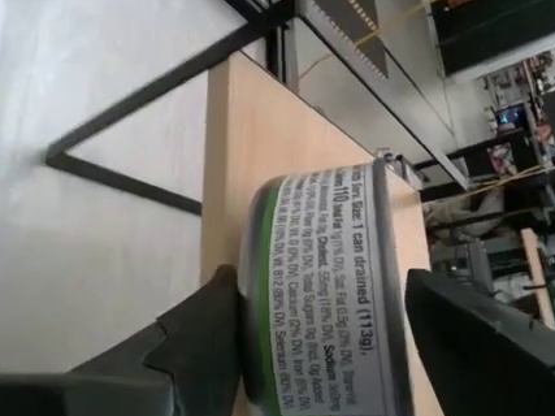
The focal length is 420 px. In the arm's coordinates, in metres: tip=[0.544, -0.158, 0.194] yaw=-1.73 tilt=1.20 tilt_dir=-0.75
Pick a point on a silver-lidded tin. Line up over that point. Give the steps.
Silver-lidded tin: pixel (325, 356)
Spot straight below the gripper: (2, 363)
Offset right in the picture ≈ -0.015 m (measured parallel to the ground, though from here the point appears right of the landing spot)
Offset up in the picture ≈ -0.021 m
Picture right, in the arm's axes = (cos(yaw), sin(yaw)) = (cos(-1.73), sin(-1.73)) = (-0.159, -0.987)
Picture up, in the arm's axes = (-sin(yaw), cos(yaw)) = (0.987, -0.159)
Move = offset right × picture right + offset up × picture up = -0.015 × (-0.159, -0.987) + (-0.021) × (0.987, -0.159) = (-0.018, 0.018) m
New position = tip + move = (0.544, -0.158) + (-0.018, 0.018) = (0.526, -0.140) m
Length of the move = √((-0.018)² + 0.018²) = 0.025 m
Lined up already (within 0.02 m)? 0.025 ≥ 0.02, so no
